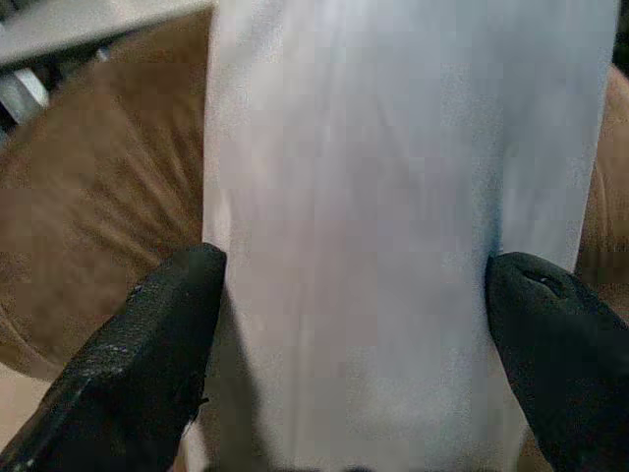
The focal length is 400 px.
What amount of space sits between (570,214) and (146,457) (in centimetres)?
11.2

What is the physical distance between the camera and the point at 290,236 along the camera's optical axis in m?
0.081

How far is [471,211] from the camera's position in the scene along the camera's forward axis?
8.8 cm

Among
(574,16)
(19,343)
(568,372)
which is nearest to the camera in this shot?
(568,372)

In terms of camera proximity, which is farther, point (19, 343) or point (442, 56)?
point (19, 343)

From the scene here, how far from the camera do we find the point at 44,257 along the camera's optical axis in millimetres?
524

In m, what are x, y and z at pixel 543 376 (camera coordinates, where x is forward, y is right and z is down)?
(0.075, 0.043, 0.026)

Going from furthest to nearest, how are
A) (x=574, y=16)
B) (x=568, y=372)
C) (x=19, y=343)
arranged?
(x=19, y=343) > (x=574, y=16) > (x=568, y=372)

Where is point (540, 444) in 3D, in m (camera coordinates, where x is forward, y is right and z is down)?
(0.075, 0.042, 0.039)

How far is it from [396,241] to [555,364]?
0.036m

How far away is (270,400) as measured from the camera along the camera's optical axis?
3.36 inches

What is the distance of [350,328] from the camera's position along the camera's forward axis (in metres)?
0.082

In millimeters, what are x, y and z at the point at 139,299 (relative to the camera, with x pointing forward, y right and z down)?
(72, -32, 11)

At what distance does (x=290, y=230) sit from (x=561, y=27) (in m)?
0.082

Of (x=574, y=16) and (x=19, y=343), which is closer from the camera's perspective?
(x=574, y=16)

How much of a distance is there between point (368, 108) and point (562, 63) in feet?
0.187

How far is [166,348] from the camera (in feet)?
0.216

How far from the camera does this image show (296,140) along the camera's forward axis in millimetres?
76

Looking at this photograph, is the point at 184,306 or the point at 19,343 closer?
the point at 184,306

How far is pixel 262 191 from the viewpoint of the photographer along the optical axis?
0.083 meters

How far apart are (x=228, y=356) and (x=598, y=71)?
116mm

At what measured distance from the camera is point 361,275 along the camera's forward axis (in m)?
0.081
